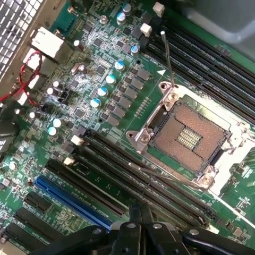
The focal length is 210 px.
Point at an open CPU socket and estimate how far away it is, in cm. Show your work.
Location: (189, 139)
Opposite edges: (168, 172), (214, 102)
Size in the image = sqrt((214 - 168)^2 + (172 - 102)^2) = 84 px
Actual size ≈ 8.0 cm
Depth = focal length * actual size / size in the image = 210 * 8.0 / 84 = 20.0 cm
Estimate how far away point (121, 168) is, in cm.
20.2
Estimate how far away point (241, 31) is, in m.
0.170
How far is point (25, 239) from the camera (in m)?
0.210
